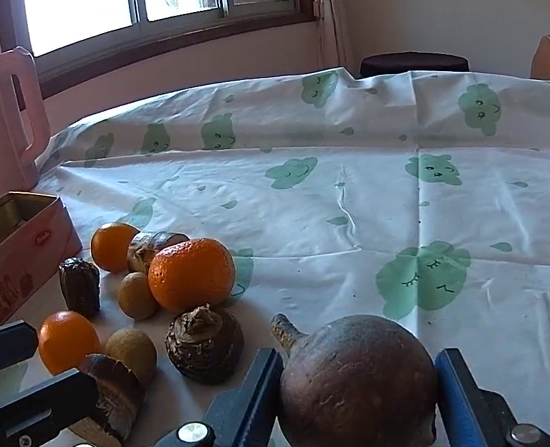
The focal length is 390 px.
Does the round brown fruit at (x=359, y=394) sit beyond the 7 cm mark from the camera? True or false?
true
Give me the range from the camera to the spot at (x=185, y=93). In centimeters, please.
48.8 cm
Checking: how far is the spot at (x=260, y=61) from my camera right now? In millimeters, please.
1924 mm
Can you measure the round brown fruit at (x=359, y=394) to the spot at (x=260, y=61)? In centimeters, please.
204.2 cm
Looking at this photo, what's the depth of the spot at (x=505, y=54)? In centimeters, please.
187.7 cm
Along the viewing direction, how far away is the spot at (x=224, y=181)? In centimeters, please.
35.4 cm
